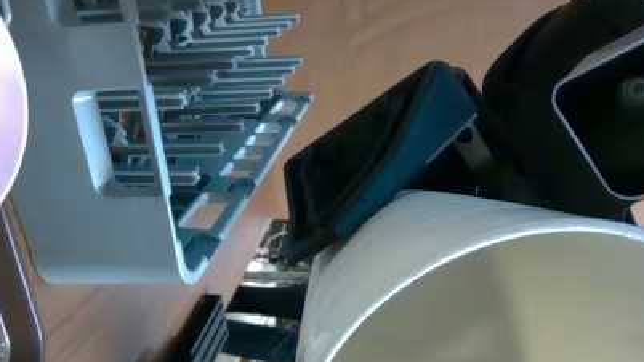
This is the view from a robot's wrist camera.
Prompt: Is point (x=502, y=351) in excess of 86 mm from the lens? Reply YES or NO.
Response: YES.

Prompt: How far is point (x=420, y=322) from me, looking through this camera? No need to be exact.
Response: From the viewpoint of this photo, point (x=420, y=322) is 137 mm away.

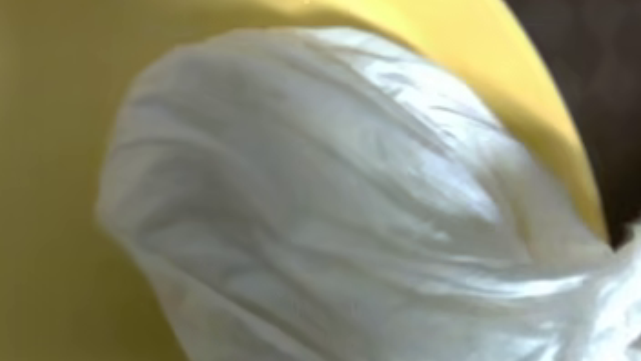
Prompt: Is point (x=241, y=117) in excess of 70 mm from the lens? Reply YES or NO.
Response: YES.

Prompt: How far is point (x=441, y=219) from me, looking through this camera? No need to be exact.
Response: From the viewpoint of this photo, point (x=441, y=219) is 108 mm away.

